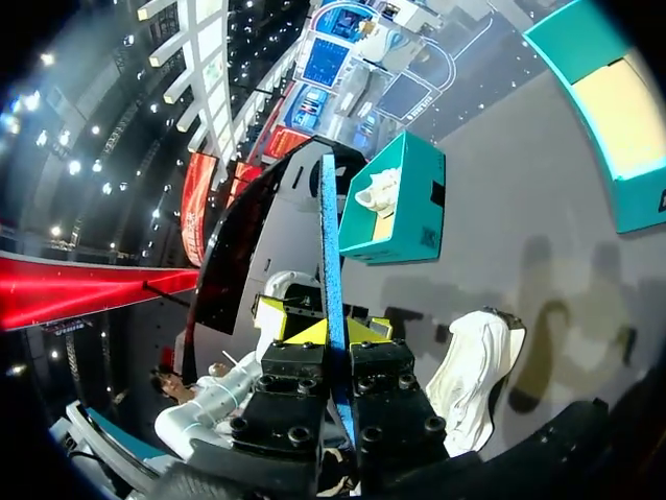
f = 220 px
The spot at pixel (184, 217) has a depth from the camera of 5370 mm.
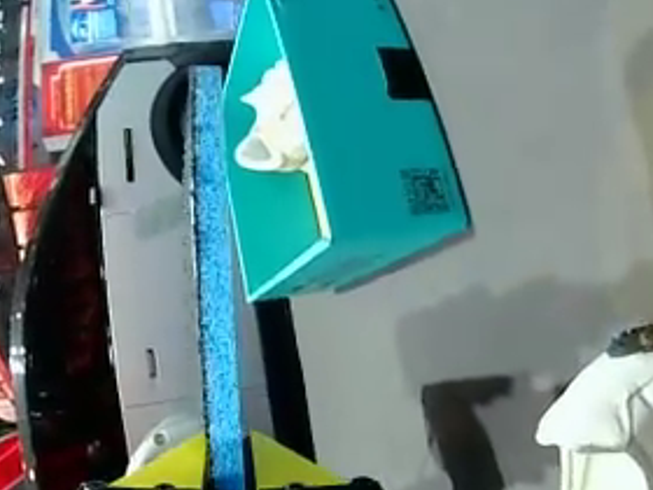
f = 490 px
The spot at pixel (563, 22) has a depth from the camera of 291 mm.
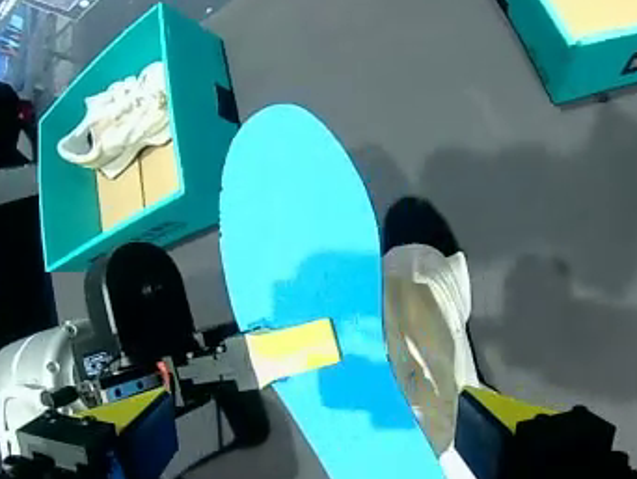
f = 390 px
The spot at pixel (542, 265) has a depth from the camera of 373 mm.
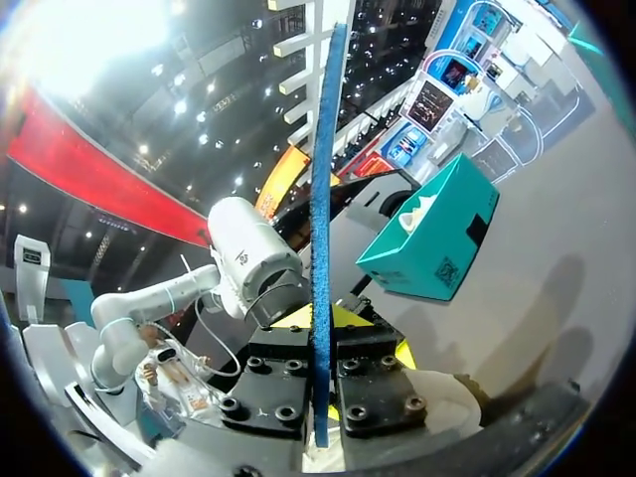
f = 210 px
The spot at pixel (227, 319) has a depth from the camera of 2428 mm.
